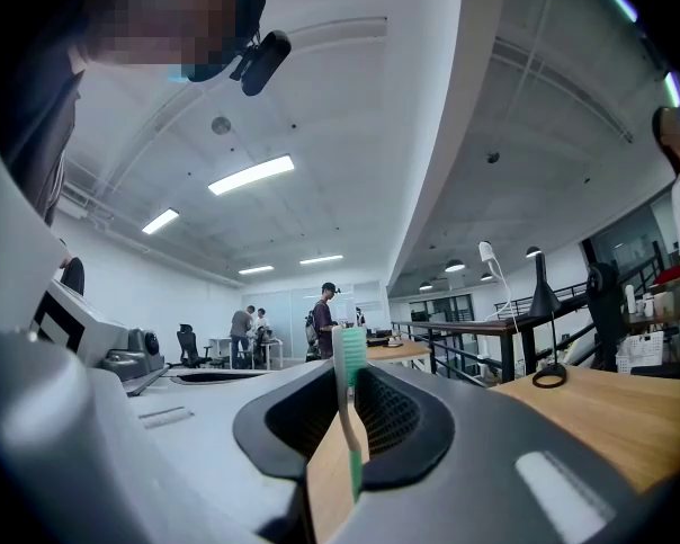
> Where along the depth axis is the surface at (495, 249), counting from the camera in m? Just the number.
4.60
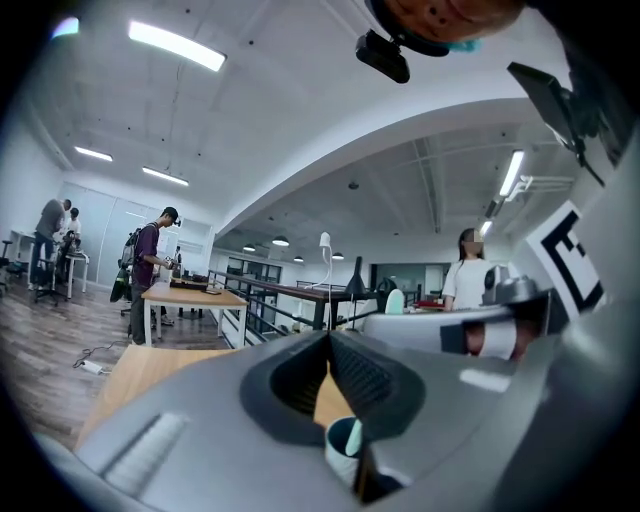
> Where along the depth axis is the surface at (413, 191), counting from the camera in m? Just the number.
3.10
